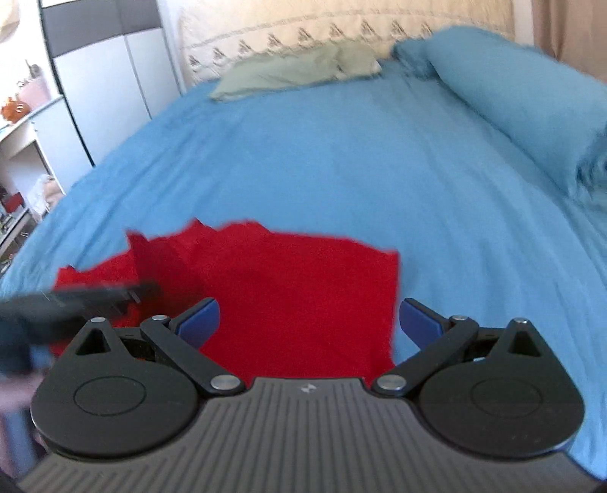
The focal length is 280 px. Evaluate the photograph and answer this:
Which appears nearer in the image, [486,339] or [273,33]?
[486,339]

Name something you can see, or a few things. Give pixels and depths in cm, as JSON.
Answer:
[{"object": "green pillow", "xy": [296, 72], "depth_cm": 92.3}, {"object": "rolled blue blanket", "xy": [511, 94], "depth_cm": 39.6}, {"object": "white wardrobe", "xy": [106, 83], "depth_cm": 85.8}, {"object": "cream quilted headboard", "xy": [341, 30], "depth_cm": 105.8}]

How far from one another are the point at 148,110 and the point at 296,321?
1.471 m

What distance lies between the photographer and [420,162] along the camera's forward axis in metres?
0.465

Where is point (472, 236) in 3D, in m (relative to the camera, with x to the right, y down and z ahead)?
(0.206, -0.012, 0.315)

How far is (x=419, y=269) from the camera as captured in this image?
298mm

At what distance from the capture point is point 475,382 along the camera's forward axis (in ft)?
0.174

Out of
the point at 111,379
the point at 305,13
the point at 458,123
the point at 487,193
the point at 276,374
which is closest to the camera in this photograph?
the point at 111,379

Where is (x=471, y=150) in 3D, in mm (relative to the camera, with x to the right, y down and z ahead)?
(318, -187, 466)

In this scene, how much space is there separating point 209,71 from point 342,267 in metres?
1.389

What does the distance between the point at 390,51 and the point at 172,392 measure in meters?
1.467

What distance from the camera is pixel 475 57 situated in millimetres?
513

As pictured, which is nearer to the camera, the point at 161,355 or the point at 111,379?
the point at 111,379

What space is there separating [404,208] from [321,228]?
12.2 cm

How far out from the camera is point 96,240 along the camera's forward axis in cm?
46.2

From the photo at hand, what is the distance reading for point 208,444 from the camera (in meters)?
0.040

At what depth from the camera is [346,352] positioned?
239mm

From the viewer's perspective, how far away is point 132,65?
1.014 metres
